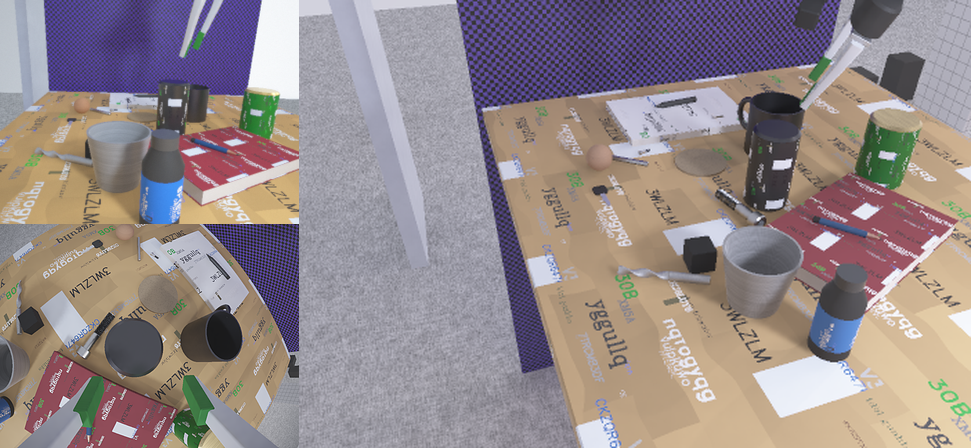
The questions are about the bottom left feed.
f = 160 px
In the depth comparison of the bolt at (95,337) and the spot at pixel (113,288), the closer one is the bolt at (95,337).
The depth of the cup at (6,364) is 20.8 cm.
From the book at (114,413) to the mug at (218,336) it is 26.1 cm.
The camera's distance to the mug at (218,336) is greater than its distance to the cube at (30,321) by 10.9 cm.
